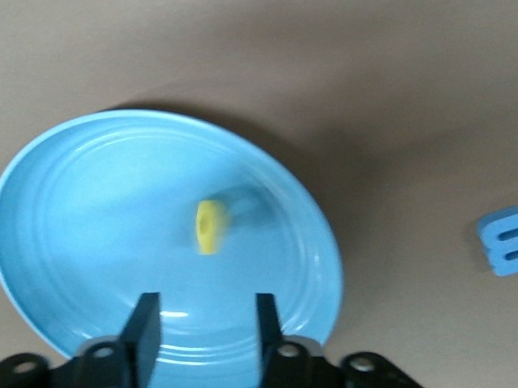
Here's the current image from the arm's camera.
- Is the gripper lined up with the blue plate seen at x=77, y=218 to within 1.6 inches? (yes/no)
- No
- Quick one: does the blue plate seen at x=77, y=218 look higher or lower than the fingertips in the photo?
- Higher
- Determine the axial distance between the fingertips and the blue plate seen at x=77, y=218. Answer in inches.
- 3.2 inches
